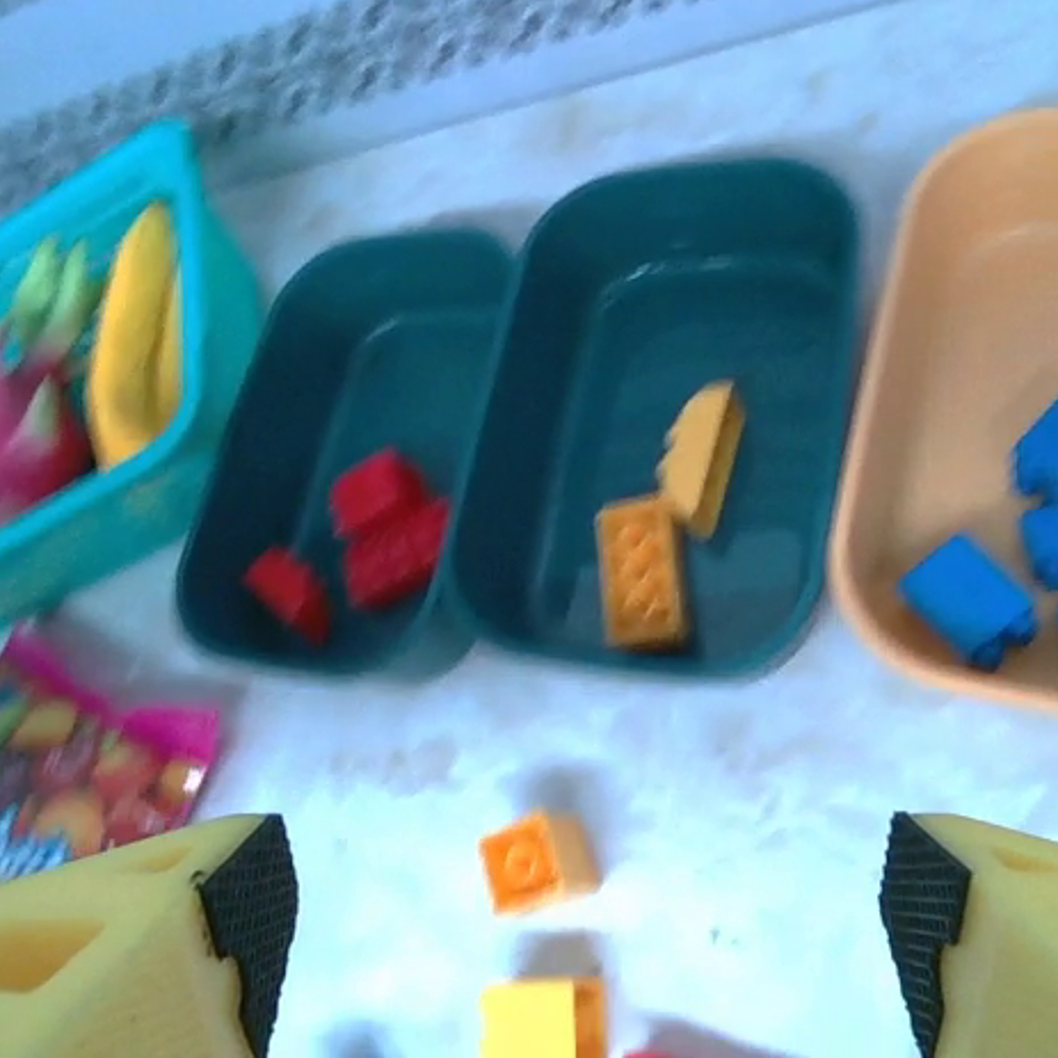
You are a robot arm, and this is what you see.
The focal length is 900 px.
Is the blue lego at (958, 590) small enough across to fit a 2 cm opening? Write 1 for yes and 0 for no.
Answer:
0
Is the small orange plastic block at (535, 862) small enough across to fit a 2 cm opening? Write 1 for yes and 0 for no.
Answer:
0
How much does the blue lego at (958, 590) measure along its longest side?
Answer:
4.5 cm
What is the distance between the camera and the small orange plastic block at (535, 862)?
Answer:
35.5 cm
